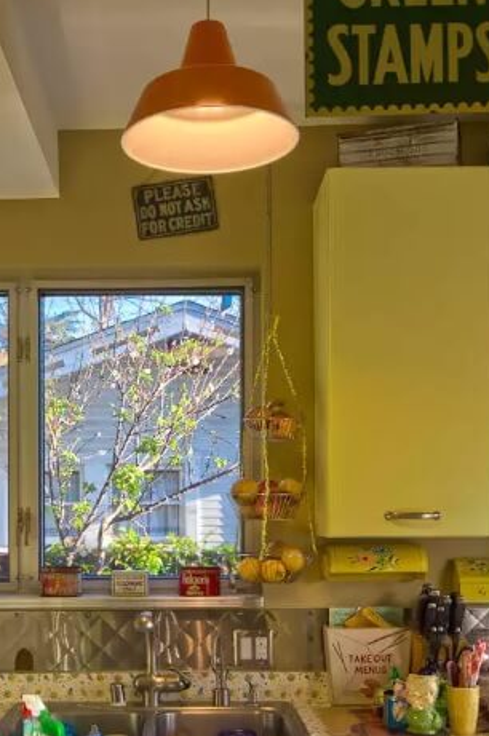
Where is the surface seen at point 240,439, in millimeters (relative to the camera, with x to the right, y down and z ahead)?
(-13, 229, 3096)

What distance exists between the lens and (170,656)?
286 centimetres

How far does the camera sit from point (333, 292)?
106 inches

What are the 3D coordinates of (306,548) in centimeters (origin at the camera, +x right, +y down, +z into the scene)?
(19, 55, 295)

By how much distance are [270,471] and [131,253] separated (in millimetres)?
796

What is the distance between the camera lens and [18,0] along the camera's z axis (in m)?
2.34

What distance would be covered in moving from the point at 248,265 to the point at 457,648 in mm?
1298

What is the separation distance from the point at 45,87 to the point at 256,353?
0.98m

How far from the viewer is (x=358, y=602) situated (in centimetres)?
290

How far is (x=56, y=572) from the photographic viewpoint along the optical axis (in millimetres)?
2904

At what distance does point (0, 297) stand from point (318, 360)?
1036 millimetres

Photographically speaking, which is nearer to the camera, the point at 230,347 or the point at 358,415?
the point at 358,415

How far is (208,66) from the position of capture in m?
1.81

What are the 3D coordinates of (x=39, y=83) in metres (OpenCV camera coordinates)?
(-0.54, -0.74, 2.64)

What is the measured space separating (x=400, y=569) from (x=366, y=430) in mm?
451

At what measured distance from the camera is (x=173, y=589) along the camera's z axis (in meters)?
2.98

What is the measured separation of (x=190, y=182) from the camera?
3.06 m

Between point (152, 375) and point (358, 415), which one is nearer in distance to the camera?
point (358, 415)

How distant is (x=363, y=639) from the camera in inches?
110

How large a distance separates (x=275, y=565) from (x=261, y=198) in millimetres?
1122
